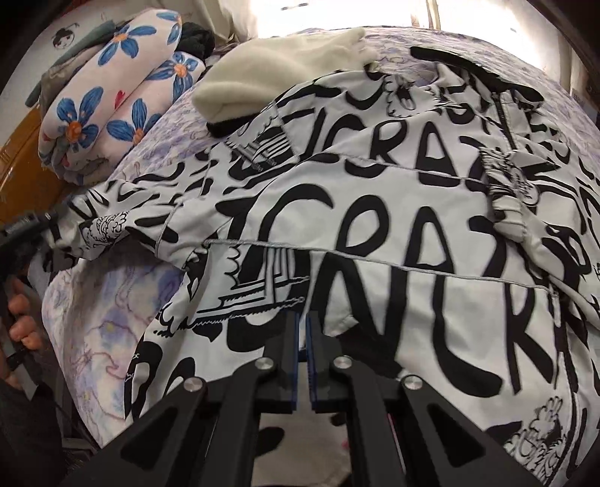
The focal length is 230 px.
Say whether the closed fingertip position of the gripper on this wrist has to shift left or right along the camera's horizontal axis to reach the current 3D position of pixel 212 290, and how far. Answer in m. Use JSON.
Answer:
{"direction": "left", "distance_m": 0.068}

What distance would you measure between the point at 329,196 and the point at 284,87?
0.667 feet

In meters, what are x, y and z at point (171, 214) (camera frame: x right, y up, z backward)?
(-0.111, 0.037, -0.172)

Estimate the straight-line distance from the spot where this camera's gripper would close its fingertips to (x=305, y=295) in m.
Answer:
0.02

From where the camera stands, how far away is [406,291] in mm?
132

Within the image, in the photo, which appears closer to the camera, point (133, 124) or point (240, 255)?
point (240, 255)

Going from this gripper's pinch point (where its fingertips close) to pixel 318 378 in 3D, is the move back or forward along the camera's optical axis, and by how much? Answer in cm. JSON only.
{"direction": "back", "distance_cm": 5.7}

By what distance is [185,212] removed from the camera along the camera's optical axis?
17.3 cm

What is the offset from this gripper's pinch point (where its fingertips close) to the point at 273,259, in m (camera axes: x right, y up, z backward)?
(-0.020, 0.036, -0.032)

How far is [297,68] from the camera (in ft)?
0.82

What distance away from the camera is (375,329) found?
0.13 meters

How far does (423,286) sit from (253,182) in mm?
168

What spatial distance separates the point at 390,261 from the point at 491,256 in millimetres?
84

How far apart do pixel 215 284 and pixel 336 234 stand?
9.7 centimetres

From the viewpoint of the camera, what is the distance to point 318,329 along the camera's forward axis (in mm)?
102

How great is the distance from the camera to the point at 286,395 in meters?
0.07

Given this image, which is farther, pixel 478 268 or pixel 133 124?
pixel 133 124

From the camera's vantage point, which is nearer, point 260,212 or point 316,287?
point 316,287

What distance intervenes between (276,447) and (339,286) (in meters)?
0.10

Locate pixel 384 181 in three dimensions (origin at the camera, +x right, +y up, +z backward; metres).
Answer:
(0.072, 0.065, -0.180)

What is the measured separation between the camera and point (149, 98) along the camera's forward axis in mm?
455

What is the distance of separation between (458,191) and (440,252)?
0.07 metres

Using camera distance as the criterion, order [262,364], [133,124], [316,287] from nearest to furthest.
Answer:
1. [262,364]
2. [316,287]
3. [133,124]

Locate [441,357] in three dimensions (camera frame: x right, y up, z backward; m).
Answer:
(0.082, -0.058, -0.106)

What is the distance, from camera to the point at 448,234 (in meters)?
0.15

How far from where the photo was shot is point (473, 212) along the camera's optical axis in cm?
15.0

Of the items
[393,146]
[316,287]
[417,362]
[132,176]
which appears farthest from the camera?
[132,176]
